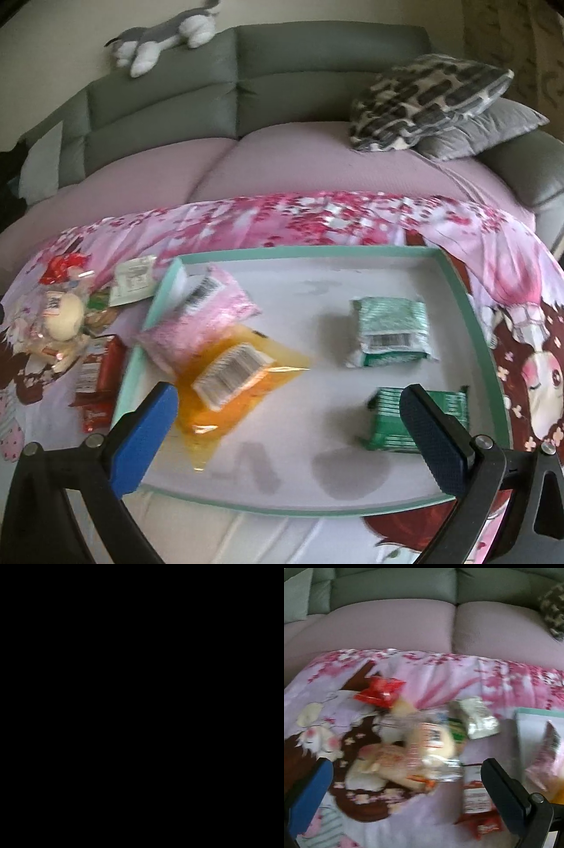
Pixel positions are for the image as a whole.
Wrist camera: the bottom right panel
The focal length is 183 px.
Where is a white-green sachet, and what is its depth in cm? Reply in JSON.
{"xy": [477, 719], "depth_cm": 26.2}
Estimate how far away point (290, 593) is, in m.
0.889
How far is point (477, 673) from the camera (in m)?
0.367
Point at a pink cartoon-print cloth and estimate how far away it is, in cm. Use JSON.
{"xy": [406, 845], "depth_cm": 17.9}
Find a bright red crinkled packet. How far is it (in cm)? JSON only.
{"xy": [381, 690], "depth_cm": 29.6}
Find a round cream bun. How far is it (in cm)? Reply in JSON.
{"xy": [433, 744], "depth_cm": 20.5}
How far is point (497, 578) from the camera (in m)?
0.677
